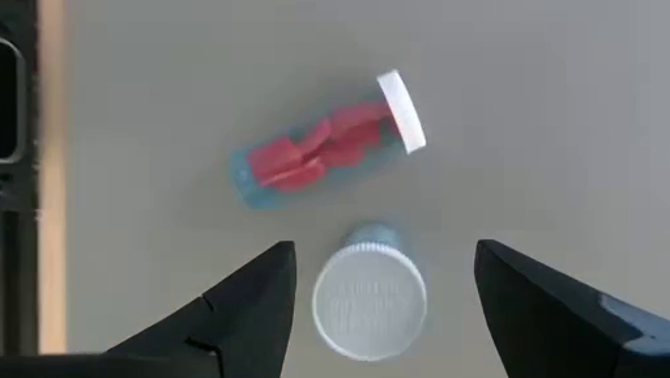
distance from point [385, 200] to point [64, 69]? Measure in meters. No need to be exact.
I'd say 0.13m.
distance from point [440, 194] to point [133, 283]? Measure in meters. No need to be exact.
I'd say 0.12m.
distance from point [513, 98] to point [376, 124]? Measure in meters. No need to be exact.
I'd say 0.05m.
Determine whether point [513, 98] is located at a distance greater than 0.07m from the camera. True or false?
True.
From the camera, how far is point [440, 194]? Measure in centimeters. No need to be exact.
It's roughly 15cm from the lens.
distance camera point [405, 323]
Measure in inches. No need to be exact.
The camera is 4in from point [405, 323].
